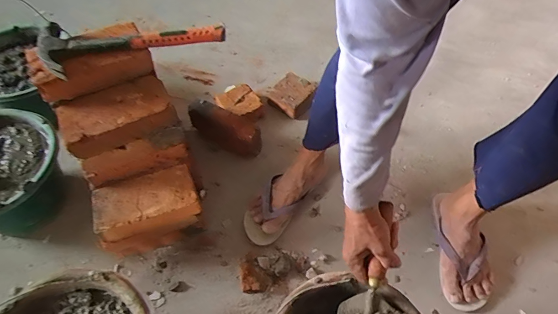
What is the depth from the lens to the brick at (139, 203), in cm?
71.6
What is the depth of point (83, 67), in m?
0.588
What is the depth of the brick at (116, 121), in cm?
63.8
